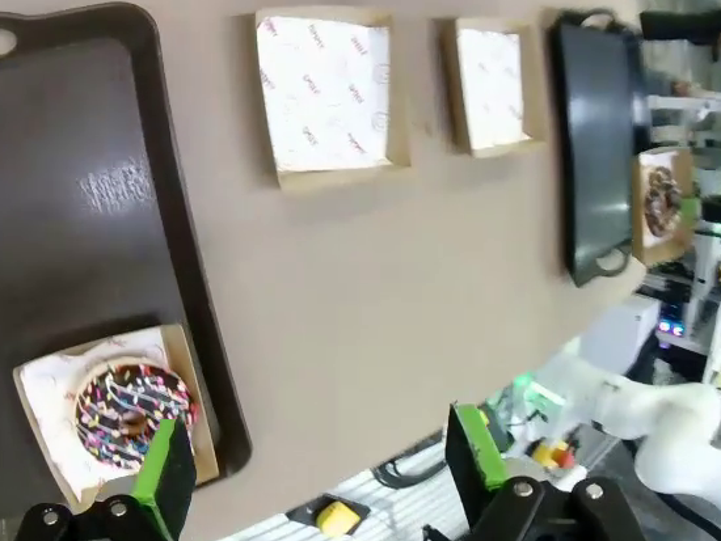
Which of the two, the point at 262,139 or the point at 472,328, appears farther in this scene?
the point at 472,328

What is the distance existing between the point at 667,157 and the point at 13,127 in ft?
2.311

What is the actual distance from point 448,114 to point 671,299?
205.8 centimetres

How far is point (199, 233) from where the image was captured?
35.1 centimetres

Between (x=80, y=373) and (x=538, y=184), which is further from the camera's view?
(x=538, y=184)

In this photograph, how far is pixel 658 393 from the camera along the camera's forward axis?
0.759m

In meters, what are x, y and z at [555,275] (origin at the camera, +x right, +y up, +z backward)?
(0.280, -0.007, -0.646)

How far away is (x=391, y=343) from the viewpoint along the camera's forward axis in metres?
0.488

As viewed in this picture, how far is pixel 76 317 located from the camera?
30.2 centimetres

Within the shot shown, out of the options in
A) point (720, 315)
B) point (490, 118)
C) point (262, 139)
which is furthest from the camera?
point (720, 315)

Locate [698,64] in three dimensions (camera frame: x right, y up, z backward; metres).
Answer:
(2.271, 1.354, -2.386)

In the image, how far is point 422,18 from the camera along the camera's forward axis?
42.8 centimetres

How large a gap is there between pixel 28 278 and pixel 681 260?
7.860 ft

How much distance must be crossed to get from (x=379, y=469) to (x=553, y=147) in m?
0.551

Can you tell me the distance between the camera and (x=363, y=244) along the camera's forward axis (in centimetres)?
44.1

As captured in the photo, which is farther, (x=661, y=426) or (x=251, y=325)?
(x=661, y=426)

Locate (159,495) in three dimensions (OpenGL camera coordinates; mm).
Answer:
(-46, -53, -95)

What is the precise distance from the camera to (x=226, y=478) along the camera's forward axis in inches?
16.04

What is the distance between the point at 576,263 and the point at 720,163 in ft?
5.880

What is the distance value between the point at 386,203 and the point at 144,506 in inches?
15.14

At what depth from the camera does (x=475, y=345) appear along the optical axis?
569mm

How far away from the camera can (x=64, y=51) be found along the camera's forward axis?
260mm

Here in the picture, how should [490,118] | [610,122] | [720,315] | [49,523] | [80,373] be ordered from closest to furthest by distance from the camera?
[49,523], [80,373], [490,118], [610,122], [720,315]
